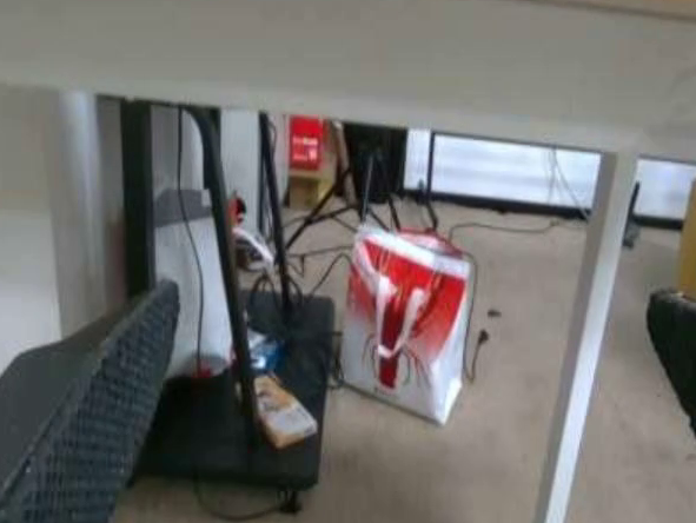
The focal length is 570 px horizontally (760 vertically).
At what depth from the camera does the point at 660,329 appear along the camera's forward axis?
111 mm

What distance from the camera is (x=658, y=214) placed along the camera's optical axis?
306.4 cm

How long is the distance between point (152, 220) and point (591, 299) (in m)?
0.763

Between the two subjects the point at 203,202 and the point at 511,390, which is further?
the point at 511,390

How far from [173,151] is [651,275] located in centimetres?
209.4

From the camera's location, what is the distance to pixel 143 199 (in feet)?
3.364

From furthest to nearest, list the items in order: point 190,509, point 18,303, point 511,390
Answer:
point 511,390, point 190,509, point 18,303

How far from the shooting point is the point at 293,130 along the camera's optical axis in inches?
101.03

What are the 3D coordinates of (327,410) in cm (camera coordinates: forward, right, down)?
(141.4, -4.9, 27.6)

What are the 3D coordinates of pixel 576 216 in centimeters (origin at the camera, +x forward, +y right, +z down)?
(309.4, 124.1, -18.3)

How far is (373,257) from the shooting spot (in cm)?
142.3

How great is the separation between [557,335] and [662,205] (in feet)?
5.184

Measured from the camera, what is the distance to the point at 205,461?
110.0 cm

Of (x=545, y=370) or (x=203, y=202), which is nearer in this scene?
(x=203, y=202)

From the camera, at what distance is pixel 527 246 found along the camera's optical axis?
2626mm

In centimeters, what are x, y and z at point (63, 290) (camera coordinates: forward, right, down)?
(95.2, -46.8, 3.6)

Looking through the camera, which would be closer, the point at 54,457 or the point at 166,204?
the point at 54,457

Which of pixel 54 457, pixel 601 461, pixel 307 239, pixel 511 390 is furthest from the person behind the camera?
pixel 307 239

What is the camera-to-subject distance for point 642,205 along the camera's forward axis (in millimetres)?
3038

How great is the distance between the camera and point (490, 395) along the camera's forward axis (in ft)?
5.085

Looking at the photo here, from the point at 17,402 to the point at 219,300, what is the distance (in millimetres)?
1151

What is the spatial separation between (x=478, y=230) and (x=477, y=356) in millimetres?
1113

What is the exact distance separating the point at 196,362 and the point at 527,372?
0.955 meters
